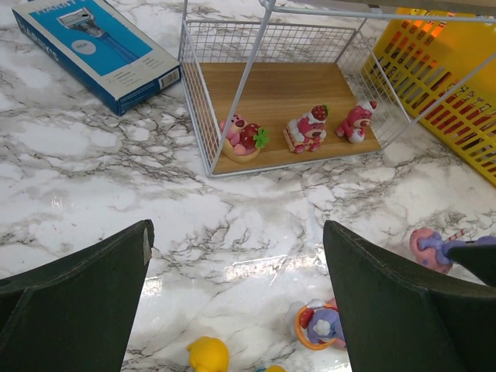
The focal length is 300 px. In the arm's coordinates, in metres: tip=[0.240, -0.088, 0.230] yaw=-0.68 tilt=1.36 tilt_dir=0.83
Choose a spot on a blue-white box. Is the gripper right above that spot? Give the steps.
Blue-white box: at (104, 50)
Going straight down, the gripper lands at: (190, 294)
Error right in the picture ≈ -0.146 m
Error up in the picture ≈ 0.300 m
Picture right, in the arm's axes = (cos(yaw), sin(yaw)) = (cos(-0.68), sin(-0.68)) = (0.778, -0.629)
Picture up, in the arm's axes = (-sin(yaw), cos(yaw)) = (0.629, 0.778)
Move = error right × picture right + error up × picture up = -0.146 × (0.778, -0.629) + 0.300 × (0.629, 0.778) = (0.075, 0.325) m
Goal = tip + move = (0.240, -0.088) + (0.075, 0.325) = (0.315, 0.237) m
Distance to move = √(0.075² + 0.325²) = 0.334 m
Lined up (within 0.02 m)? 0.334 ≥ 0.02, so no
